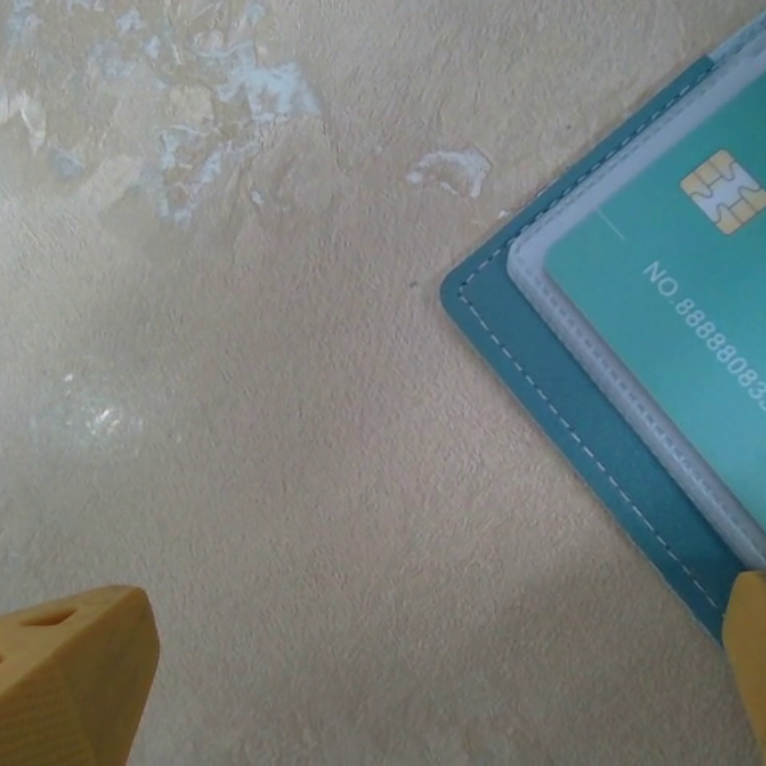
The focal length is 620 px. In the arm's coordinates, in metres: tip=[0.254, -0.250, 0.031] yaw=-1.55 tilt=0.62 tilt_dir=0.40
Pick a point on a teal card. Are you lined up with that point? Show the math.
Teal card: at (755, 319)
Going straight down, the gripper lands at: (458, 584)
Error right in the picture ~ 0.048 m
Error up in the picture ~ 0.042 m
Picture right, in the arm's axes = (cos(yaw), sin(yaw)) = (cos(-1.55), sin(-1.55)) = (0.021, -1.000)
Picture up, in the arm's axes = (-sin(yaw), cos(yaw)) = (1.000, 0.021)
Move = error right * picture right + error up * picture up = 0.048 * (0.021, -1.000) + 0.042 * (1.000, 0.021) = (0.043, -0.047) m
Target = tip + move = (0.254, -0.250) + (0.043, -0.047) = (0.297, -0.297) m
Length of the move = sqrt(0.043**2 + (-0.047)**2) = 0.064 m
Lined up (within 0.02 m)? 0.064 >= 0.02, so no
